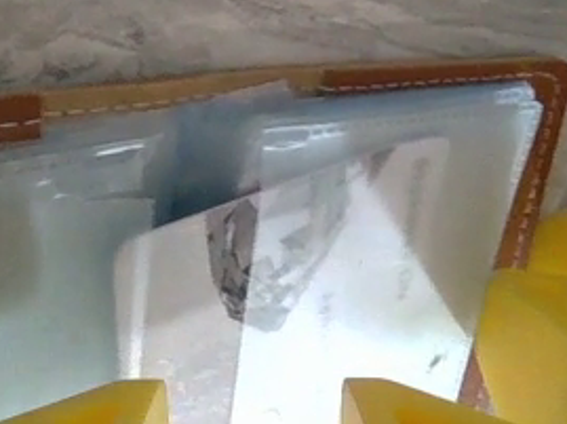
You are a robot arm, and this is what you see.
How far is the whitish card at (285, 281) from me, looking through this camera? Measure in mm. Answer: roughly 115 millimeters
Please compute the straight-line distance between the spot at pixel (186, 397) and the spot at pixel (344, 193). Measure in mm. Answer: roughly 35 millimeters
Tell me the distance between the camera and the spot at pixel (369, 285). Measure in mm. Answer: roughly 126 millimeters
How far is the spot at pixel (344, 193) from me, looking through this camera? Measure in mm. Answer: roughly 114 millimeters
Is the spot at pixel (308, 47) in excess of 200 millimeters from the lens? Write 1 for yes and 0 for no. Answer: 0
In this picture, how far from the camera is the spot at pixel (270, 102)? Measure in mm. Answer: roughly 109 millimeters
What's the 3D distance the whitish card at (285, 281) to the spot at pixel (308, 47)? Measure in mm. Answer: roughly 33 millimeters
